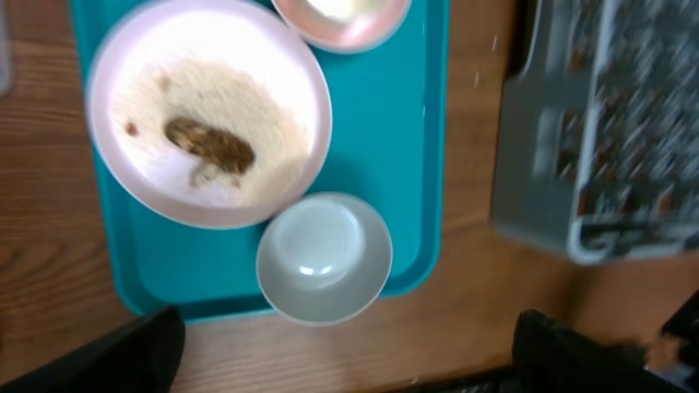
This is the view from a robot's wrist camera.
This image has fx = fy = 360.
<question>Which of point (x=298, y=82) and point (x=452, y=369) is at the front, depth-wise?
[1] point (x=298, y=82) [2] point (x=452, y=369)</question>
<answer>1</answer>
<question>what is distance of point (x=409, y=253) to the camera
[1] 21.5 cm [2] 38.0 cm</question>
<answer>2</answer>
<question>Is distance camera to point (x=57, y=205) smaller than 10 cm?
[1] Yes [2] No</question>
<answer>2</answer>
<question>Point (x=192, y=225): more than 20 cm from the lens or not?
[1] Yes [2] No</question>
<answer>1</answer>
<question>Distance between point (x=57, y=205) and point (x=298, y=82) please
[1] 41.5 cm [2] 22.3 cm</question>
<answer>2</answer>
